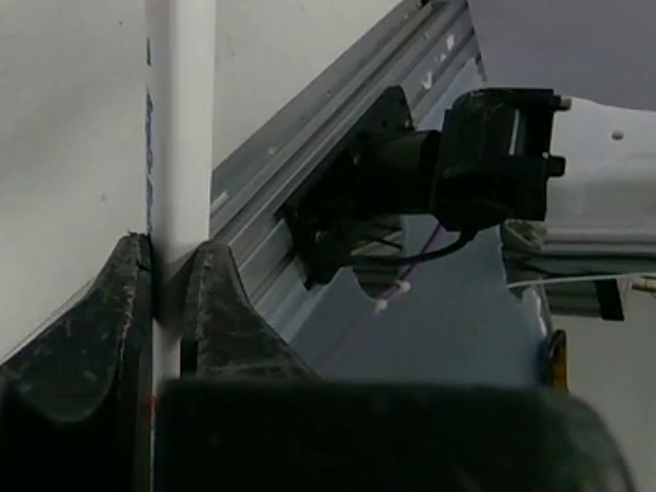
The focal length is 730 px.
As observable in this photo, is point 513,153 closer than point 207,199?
No

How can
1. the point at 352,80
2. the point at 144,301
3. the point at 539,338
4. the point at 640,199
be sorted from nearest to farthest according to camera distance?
the point at 144,301 → the point at 640,199 → the point at 352,80 → the point at 539,338

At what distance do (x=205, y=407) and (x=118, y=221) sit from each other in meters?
0.349

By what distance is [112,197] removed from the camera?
363mm

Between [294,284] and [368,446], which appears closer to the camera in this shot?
[368,446]

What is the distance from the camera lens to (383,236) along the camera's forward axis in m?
0.583

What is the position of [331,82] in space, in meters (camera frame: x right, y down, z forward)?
(0.002, -0.123, 0.550)

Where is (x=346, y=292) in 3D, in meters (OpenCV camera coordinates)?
(0.012, 0.034, 0.566)

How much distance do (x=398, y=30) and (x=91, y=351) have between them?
614 millimetres

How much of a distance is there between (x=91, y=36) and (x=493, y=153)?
25.7 centimetres

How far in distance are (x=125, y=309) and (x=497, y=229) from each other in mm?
781

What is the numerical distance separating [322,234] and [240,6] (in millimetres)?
169

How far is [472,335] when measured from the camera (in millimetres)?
785

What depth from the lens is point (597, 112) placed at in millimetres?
474

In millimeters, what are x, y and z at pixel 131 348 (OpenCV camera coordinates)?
(-25, 13, 91)

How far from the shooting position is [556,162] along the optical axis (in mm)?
464

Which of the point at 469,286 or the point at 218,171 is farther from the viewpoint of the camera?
the point at 469,286

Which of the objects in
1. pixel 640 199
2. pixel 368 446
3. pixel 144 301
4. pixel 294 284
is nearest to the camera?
pixel 368 446

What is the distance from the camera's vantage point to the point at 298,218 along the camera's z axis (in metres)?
0.501

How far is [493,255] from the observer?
2.748ft

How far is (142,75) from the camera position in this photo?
0.380 metres

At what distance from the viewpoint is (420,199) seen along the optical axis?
20.88 inches

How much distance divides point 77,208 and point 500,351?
2.008 feet
